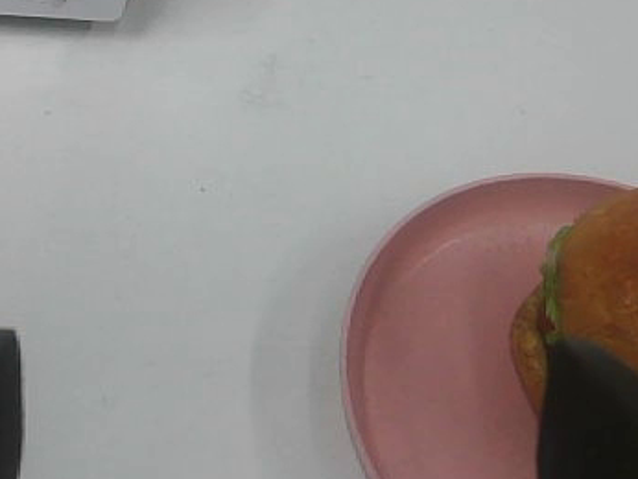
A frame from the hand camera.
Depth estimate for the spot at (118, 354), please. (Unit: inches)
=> It's about 15.4in away.
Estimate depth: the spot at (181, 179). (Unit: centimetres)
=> It's roughly 45.4cm from the lens.
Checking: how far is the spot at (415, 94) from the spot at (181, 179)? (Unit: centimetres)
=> My estimate is 13.7cm.
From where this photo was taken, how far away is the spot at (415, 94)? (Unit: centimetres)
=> Roughly 49.7cm from the viewpoint.
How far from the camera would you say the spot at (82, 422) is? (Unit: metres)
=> Roughly 0.374m.
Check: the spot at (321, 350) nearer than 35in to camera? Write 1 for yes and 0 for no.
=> 1
